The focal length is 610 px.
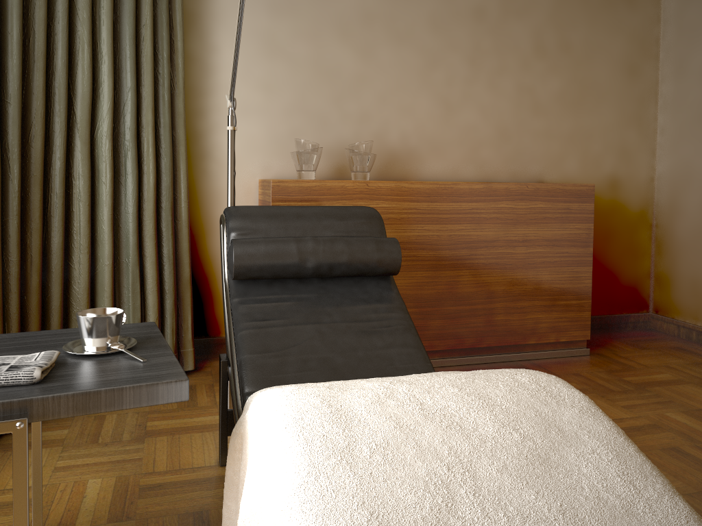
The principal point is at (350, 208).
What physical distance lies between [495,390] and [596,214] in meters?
2.83

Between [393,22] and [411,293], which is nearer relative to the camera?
[411,293]

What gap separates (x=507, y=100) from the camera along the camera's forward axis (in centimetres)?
345

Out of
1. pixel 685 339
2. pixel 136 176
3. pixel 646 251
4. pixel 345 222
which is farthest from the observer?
pixel 646 251

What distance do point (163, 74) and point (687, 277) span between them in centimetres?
308

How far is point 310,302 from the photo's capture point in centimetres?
192

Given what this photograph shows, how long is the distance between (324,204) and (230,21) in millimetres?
1065

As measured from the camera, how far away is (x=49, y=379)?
3.65ft

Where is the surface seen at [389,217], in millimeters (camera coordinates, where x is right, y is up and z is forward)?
(180, -41, 2812)

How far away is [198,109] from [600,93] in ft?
7.67

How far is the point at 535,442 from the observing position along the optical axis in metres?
0.98

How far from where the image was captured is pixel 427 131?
131 inches

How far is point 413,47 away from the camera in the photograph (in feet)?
10.8

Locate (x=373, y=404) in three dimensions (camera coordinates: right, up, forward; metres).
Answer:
(0.04, -0.33, 1.03)

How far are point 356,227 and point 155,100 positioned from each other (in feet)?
3.71

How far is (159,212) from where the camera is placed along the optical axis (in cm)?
265

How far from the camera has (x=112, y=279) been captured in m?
2.44

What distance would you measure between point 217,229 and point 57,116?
3.25 feet

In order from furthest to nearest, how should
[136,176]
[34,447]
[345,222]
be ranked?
[136,176] > [345,222] > [34,447]

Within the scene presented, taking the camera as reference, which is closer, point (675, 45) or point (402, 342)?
point (402, 342)

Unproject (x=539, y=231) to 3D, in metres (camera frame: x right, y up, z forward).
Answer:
(0.94, -0.11, 3.04)

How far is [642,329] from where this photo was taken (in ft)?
12.3

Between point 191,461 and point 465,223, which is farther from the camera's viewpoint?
point 465,223
